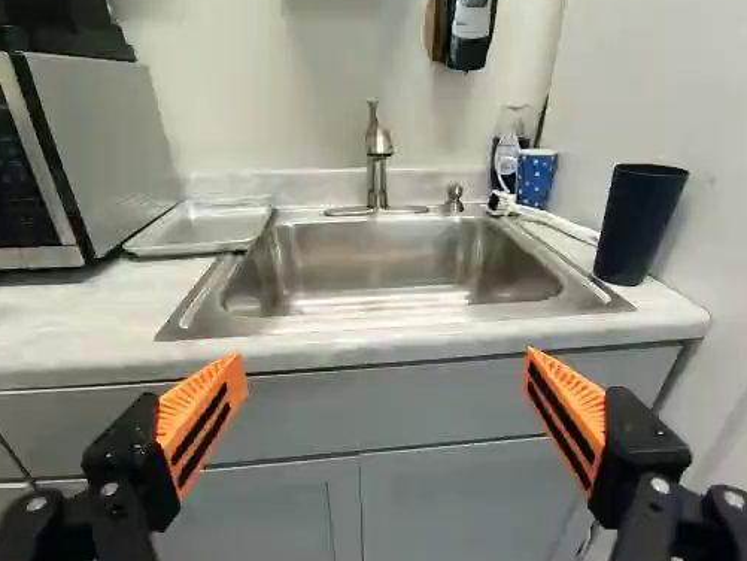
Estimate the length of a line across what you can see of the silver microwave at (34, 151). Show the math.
Actual size ≈ 29.8 cm
Edges: (30, 53), (40, 268)
Size in pixels = √((40 − 30)² + (268 − 53)²) = 215 px
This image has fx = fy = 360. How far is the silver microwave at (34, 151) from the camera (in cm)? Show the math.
Distance from the camera = focal length × actual size ÷ size in pixels = 360 × 29.8 ÷ 215 = 49.9 cm
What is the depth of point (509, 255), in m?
0.75
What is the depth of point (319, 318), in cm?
47.3
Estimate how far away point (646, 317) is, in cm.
47.2
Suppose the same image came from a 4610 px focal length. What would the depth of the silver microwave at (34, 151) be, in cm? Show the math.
Distance from the camera = focal length × actual size ÷ size in pixels = 4610 × 29.8 ÷ 215 = 639.0 cm
